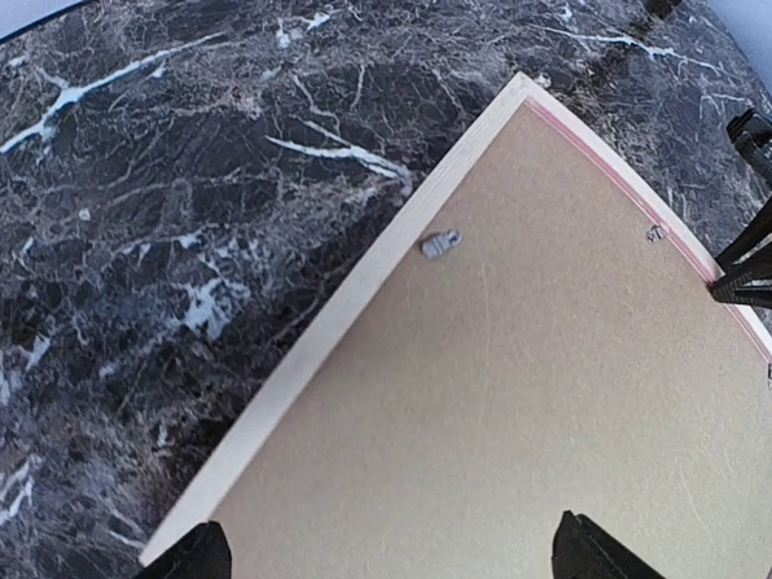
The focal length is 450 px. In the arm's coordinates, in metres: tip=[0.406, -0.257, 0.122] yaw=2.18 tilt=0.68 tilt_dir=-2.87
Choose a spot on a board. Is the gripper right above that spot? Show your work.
Board: at (544, 369)
Where the gripper would land: (336, 483)
Error right in the image ≈ 0.106 m
Error up in the image ≈ 0.049 m
Image right, in the arm's axes = (cos(yaw), sin(yaw)) = (cos(2.18), sin(2.18)) = (-0.572, 0.820)
Image up, in the arm's axes = (-sin(yaw), cos(yaw)) = (-0.820, -0.572)
Move = error right × image right + error up × image up = 0.106 × (-0.572, 0.820) + 0.049 × (-0.820, -0.572) = (-0.101, 0.059) m
New position = tip + move = (0.406, -0.257) + (-0.101, 0.059) = (0.305, -0.198) m
Distance to move = √((-0.101)² + 0.059²) = 0.117 m
Lined up (within 0.02 m)? 0.117 ≥ 0.02, so no
